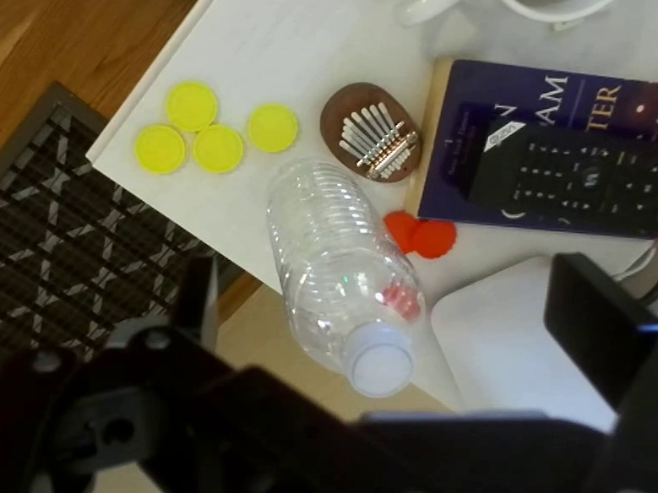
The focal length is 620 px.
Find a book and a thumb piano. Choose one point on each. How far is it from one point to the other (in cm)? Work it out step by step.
Book: at (459, 95), depth ≈ 37.3 cm
Thumb piano: at (372, 133), depth ≈ 38.3 cm
Gap in the image plane ≈ 5.6 cm
Depth gap = 38.3 - 37.3 = 1.0 cm
Straight-line distance = sqrt(gap in the image plane^2 + depth gap^2) = sqrt(5.6^2 + 1.0^2) = 5.7 cm
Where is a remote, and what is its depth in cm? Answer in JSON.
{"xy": [604, 176], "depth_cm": 37.3}
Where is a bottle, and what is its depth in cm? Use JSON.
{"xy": [329, 256], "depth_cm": 27.1}
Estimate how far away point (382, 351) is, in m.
0.231
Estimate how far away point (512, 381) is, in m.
0.350
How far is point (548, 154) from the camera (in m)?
0.365
